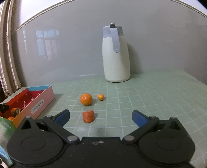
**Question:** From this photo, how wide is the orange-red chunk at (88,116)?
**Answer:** It measures about 3.1 centimetres.

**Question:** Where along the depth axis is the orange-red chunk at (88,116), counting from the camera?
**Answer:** Its depth is about 22.8 centimetres.

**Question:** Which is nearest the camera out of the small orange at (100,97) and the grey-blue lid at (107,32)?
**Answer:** The closer one is the small orange.

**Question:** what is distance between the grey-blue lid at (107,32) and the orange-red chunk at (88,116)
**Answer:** About 34.9 centimetres, straight-line.

